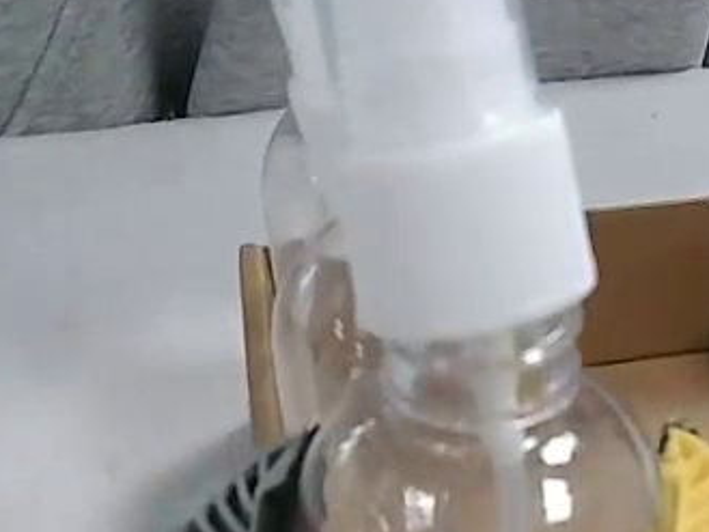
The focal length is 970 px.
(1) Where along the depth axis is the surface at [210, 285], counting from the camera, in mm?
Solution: about 329 mm
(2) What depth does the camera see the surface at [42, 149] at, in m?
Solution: about 0.404 m
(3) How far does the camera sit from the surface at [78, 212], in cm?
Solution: about 36.6 cm
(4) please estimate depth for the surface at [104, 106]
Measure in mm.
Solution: about 415 mm
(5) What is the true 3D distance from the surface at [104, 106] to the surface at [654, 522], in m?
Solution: about 0.354 m
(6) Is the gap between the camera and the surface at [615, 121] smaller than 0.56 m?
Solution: yep
